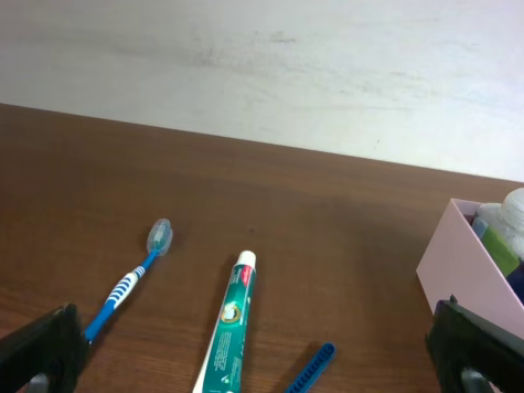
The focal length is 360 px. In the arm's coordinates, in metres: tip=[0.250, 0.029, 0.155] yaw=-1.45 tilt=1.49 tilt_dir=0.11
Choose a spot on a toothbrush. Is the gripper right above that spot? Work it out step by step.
Toothbrush: pixel (162, 233)
Spot straight below the gripper: below the image
Offset right in the image ≈ -0.078 m
Offset up in the image ≈ 0.219 m
Image right, in the arm's axes = (cos(yaw), sin(yaw)) = (cos(-1.45), sin(-1.45)) = (0.121, -0.993)
Image up, in the arm's axes = (-sin(yaw), cos(yaw)) = (0.993, 0.121)
Move = offset right * image right + offset up * image up = -0.078 * (0.121, -0.993) + 0.219 * (0.993, 0.121) = (0.208, 0.104) m
New position = tip + move = (0.250, 0.029) + (0.208, 0.104) = (0.458, 0.133) m
Distance to move = sqrt(0.208^2 + 0.104^2) = 0.233 m
Lined up (within 0.02 m)? 0.233 >= 0.02, so no
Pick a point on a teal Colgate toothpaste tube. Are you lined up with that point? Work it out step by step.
Teal Colgate toothpaste tube: pixel (221, 370)
Spot straight below the gripper: below the image
Offset right in the image ≈ -0.007 m
Offset up in the image ≈ 0.084 m
Image right, in the arm's axes = (cos(yaw), sin(yaw)) = (cos(-1.45), sin(-1.45)) = (0.121, -0.993)
Image up, in the arm's axes = (-sin(yaw), cos(yaw)) = (0.993, 0.121)
Move = offset right * image right + offset up * image up = -0.007 * (0.121, -0.993) + 0.084 * (0.993, 0.121) = (0.083, 0.017) m
New position = tip + move = (0.250, 0.029) + (0.083, 0.017) = (0.333, 0.046) m
Distance to move = sqrt(0.083^2 + 0.017^2) = 0.085 m
Lined up (within 0.02 m)? 0.085 >= 0.02, so no
